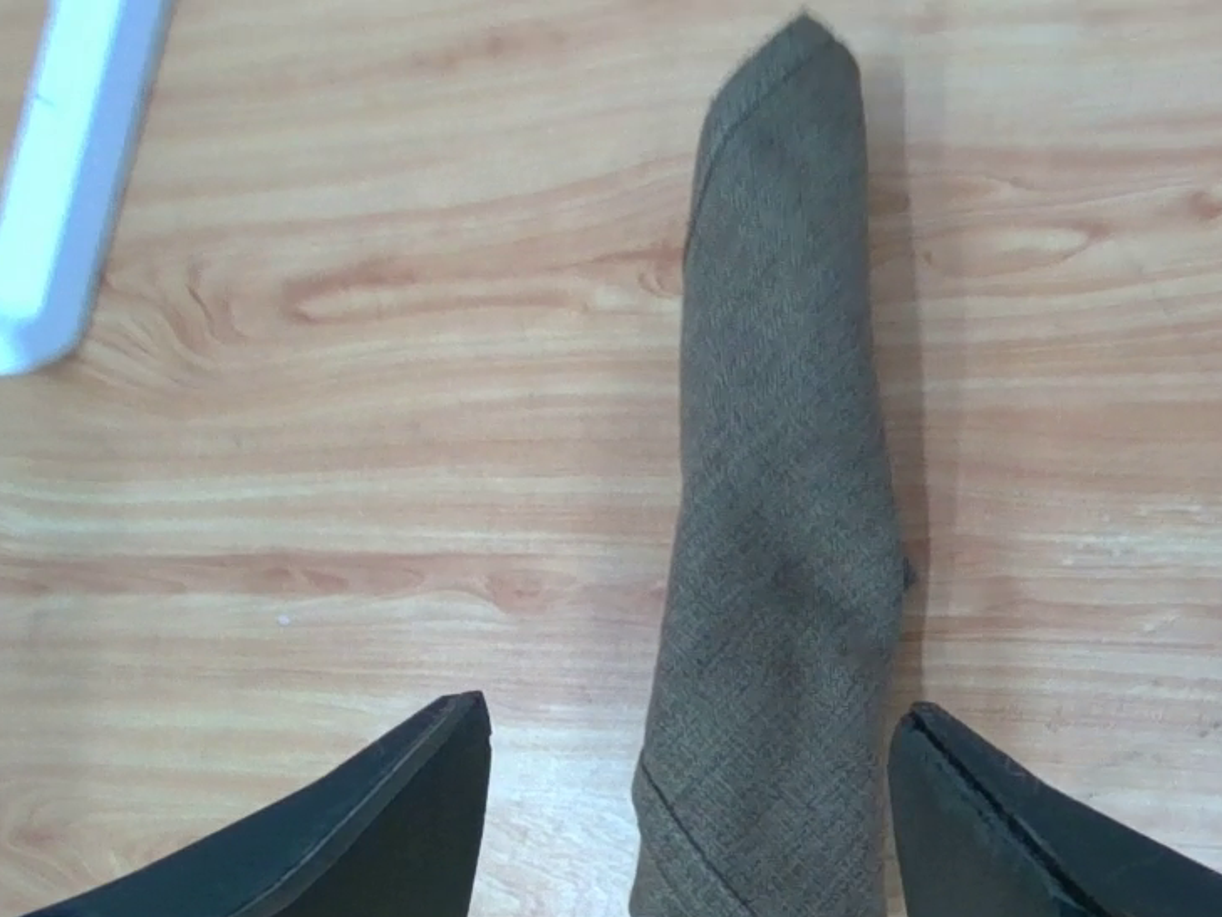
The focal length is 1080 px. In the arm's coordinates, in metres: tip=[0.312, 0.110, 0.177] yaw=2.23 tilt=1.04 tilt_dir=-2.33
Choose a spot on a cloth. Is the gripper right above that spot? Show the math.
Cloth: at (756, 777)
Spot straight below the gripper: (826, 735)
Error right in the picture ≈ -0.017 m
Error up in the picture ≈ -0.010 m
Picture right, in the arm's axes = (cos(yaw), sin(yaw)) = (cos(2.23), sin(2.23)) = (-0.612, 0.790)
Picture up, in the arm's axes = (-sin(yaw), cos(yaw)) = (-0.790, -0.612)
Move = error right × picture right + error up × picture up = -0.017 × (-0.612, 0.790) + (-0.010) × (-0.790, -0.612) = (0.018, -0.007) m
New position = tip + move = (0.312, 0.110) + (0.018, -0.007) = (0.330, 0.103) m
Distance to move = √(0.018² + (-0.007)²) = 0.019 m
Lined up (within 0.02 m)? 0.019 < 0.02, so yes
